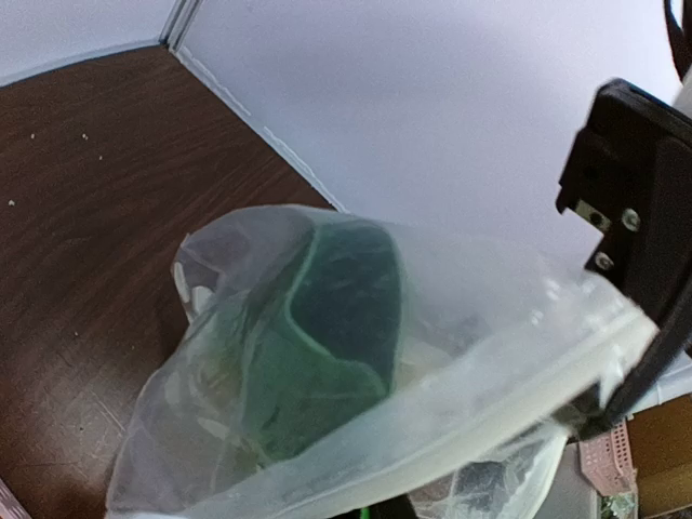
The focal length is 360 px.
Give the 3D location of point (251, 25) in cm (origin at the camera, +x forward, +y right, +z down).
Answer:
(43.6, -15.2, -36.0)

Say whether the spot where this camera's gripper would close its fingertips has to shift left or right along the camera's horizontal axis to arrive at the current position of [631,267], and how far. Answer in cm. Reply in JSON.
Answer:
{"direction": "right", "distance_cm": 6.5}

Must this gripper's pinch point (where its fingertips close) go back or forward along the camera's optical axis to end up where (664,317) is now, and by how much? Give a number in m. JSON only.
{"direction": "back", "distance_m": 0.033}

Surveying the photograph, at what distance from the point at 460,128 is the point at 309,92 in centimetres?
21.6

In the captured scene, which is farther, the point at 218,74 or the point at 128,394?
the point at 218,74

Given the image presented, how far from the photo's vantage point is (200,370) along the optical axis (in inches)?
9.96

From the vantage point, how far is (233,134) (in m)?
0.438

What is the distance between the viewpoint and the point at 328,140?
1.668 ft

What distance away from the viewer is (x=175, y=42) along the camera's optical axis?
0.464 m

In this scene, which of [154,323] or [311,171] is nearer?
[154,323]

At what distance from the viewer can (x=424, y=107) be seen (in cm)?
43.9

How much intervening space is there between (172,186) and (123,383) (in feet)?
0.680

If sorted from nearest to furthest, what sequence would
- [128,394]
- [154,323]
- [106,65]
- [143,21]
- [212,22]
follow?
1. [128,394]
2. [154,323]
3. [106,65]
4. [143,21]
5. [212,22]

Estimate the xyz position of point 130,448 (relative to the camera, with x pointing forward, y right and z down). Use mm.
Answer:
(205, -161, 127)

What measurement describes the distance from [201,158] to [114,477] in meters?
0.338

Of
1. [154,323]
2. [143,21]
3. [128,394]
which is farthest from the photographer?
[143,21]

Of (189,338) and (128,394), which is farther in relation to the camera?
(189,338)

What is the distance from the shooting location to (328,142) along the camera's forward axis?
20.11 inches

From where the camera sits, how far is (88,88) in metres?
0.315

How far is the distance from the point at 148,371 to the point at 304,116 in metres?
0.406

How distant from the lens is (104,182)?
28.8 centimetres

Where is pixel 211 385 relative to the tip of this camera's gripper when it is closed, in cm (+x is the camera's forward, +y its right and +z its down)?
(15.4, -10.8, 3.2)

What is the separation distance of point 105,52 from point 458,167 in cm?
51.9

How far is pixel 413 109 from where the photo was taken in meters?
0.446

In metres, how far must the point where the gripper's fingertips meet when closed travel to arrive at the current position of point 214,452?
0.192

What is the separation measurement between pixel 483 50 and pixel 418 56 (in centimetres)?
8.3

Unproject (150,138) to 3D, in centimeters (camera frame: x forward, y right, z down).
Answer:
(34.8, -23.0, -14.9)
